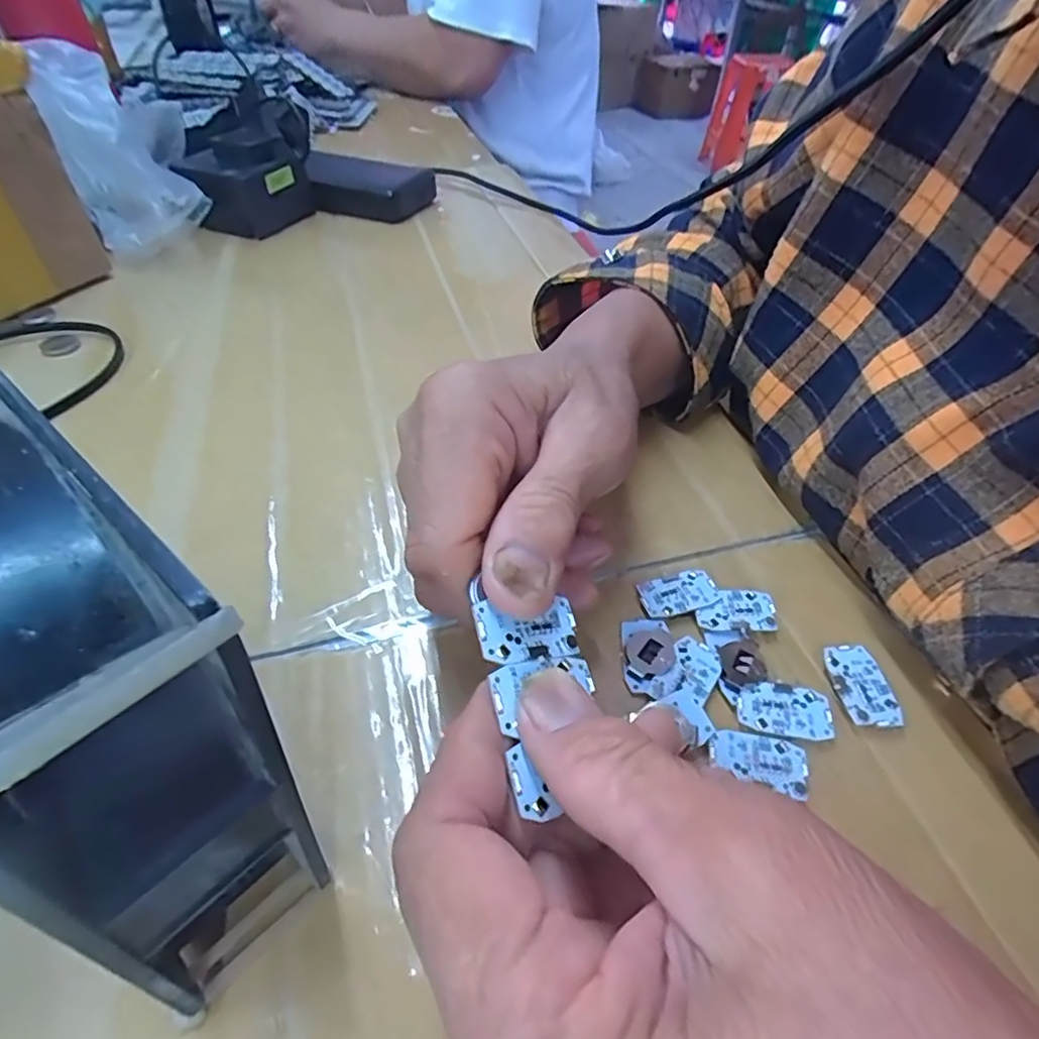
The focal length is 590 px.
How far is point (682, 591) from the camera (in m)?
0.226
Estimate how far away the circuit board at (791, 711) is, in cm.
19.5
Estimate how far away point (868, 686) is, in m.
0.202
